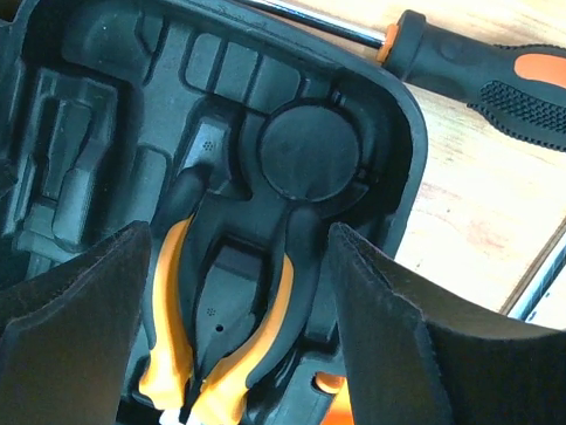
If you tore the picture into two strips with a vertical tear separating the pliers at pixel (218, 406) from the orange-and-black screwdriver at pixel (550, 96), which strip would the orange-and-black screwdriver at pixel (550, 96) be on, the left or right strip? right
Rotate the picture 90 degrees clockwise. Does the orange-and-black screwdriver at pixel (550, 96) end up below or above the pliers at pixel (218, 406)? below
